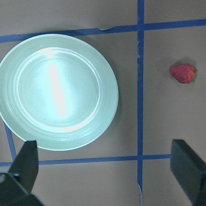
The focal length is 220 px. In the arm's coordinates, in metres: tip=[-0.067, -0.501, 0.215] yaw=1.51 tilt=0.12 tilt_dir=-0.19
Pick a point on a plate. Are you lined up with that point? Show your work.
Plate: pixel (55, 91)
Where the gripper would land: (99, 74)
Gap right in the image ≈ -0.072 m
Gap up in the image ≈ -0.030 m
Image right, in the arm's axes = (cos(yaw), sin(yaw)) = (cos(1.51), sin(1.51)) = (0.061, 0.998)
Image up, in the arm's axes = (-sin(yaw), cos(yaw)) = (-0.998, 0.061)
Move = gap right × image right + gap up × image up = -0.072 × (0.061, 0.998) + (-0.030) × (-0.998, 0.061) = (0.026, -0.074) m
Goal = tip + move = (-0.067, -0.501) + (0.026, -0.074) = (-0.041, -0.575) m
Length of the move = √(0.026² + (-0.074)²) = 0.078 m
Lined up (within 0.02 m)? 0.078 ≥ 0.02, so no
